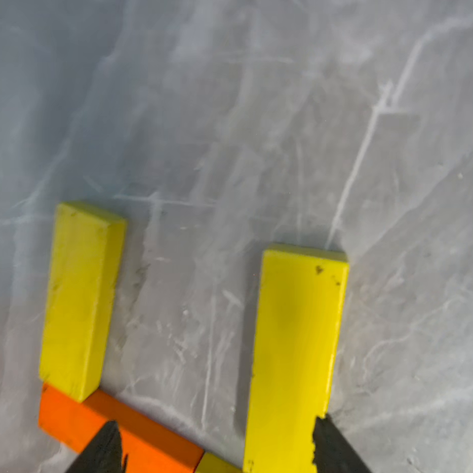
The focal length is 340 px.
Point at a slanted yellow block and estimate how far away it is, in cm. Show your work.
Location: (295, 364)
Opposite edges: (252, 365), (332, 376)
Size in pixels = √((332 - 252)² + (376 - 365)²) = 81 px
True size ≈ 2.9 cm
Distance = focal length × true size / size in pixels = 340 × 2.9 / 81 = 12.2 cm
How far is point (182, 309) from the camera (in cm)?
15.8
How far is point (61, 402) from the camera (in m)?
0.177
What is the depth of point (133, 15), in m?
0.142
